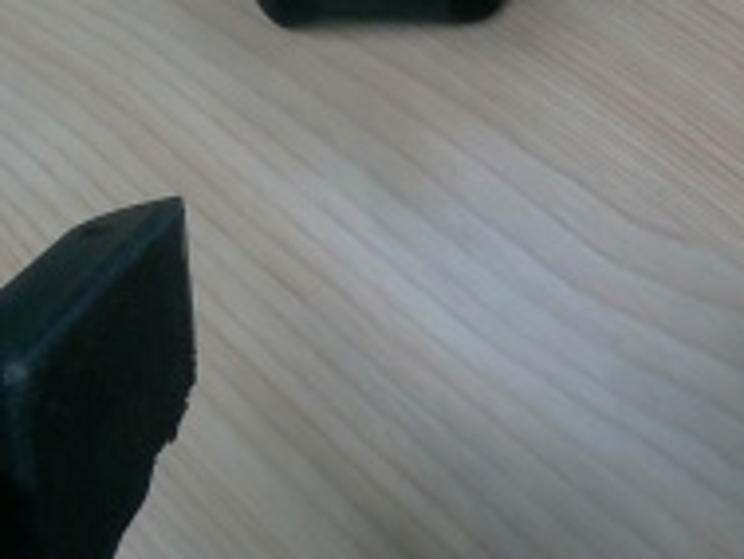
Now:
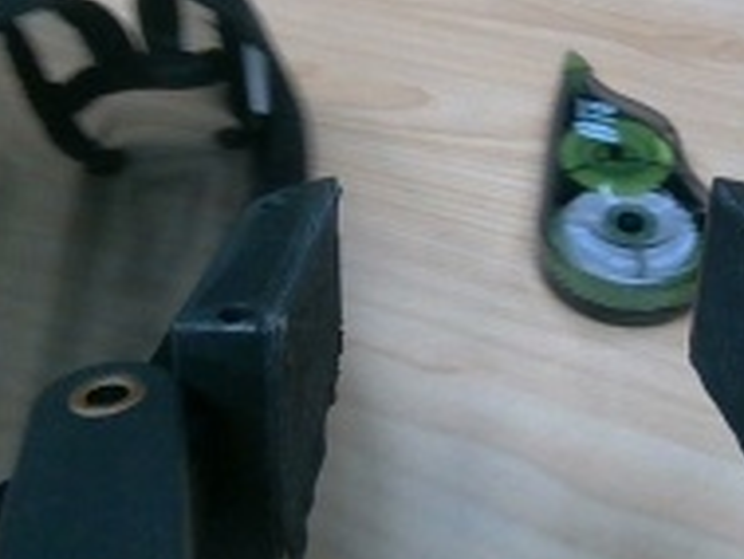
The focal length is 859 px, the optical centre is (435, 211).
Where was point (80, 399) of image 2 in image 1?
on the gripper
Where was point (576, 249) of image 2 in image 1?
out of view
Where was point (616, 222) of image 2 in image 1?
out of view
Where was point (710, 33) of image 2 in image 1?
out of view
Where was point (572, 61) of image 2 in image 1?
out of view
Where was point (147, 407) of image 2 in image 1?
on the gripper
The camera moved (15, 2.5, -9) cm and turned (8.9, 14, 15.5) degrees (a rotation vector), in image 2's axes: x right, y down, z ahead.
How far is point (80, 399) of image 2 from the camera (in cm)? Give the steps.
Same point in image 1: it moves with the camera, so can't triangulate
Depth ≈ 6.8 cm
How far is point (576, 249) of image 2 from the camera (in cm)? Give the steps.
Same point in image 1: out of view, so can't triangulate
Depth ≈ 21.7 cm
